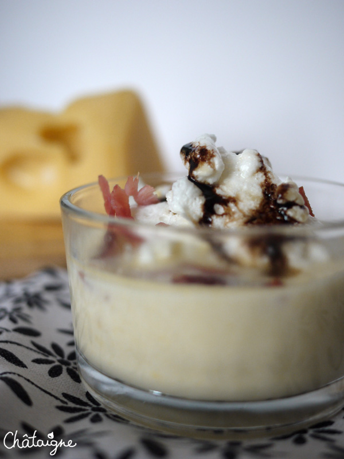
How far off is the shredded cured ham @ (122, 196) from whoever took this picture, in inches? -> 7.4 in.
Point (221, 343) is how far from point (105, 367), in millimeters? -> 34 mm.
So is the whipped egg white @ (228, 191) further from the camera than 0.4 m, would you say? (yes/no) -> No.
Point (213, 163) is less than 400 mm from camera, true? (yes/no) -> Yes.
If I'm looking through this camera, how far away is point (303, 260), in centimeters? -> 15.2 cm.
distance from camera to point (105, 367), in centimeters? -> 17.1 cm.
